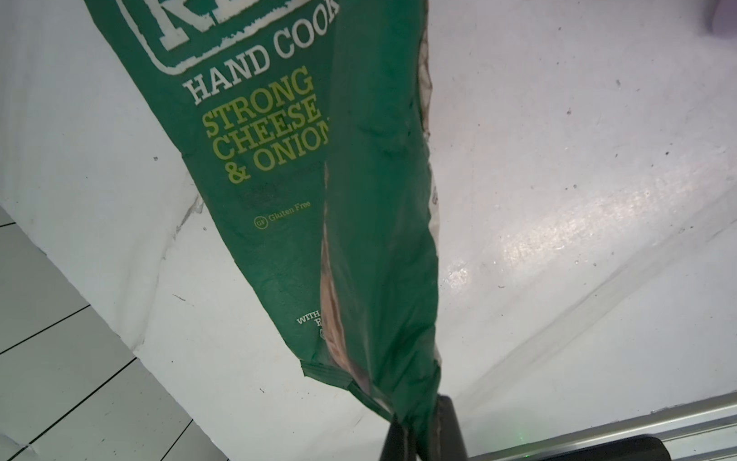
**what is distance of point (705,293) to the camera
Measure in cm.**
~16.3 centimeters.

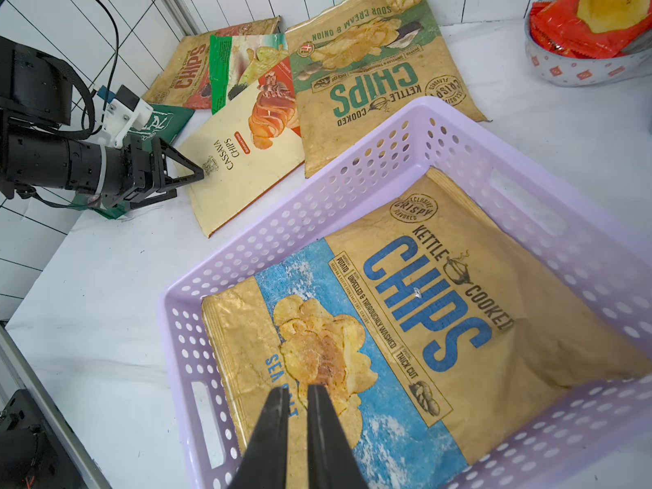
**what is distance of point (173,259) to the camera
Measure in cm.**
~39.7 centimeters.

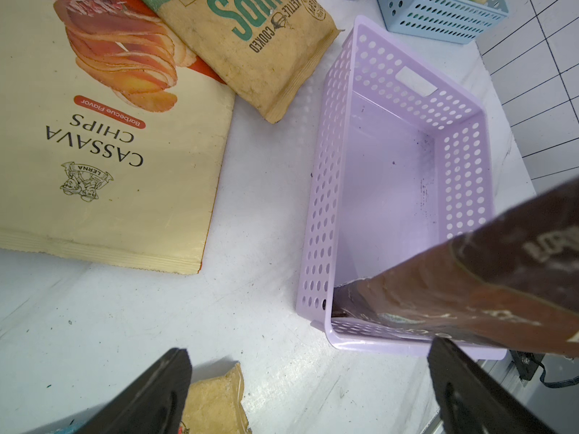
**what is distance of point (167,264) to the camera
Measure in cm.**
~21.9 centimeters.

